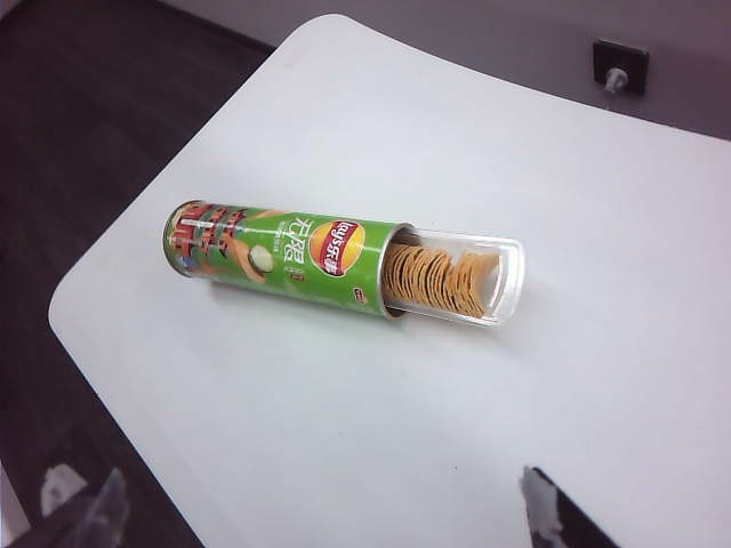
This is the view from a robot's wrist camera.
The small dark wall fitting at [620, 63] — depth?
Answer:
83.7 cm
Which is the more faraway one, the spot at pixel [57, 242] or the spot at pixel [612, 426]?
Answer:
the spot at pixel [57, 242]
What depth does the camera see the spot at pixel [372, 419] at?
Answer:
36.6 cm
Checking: how far is the spot at pixel [243, 121] from my camera right now?
Answer:
58.5 cm
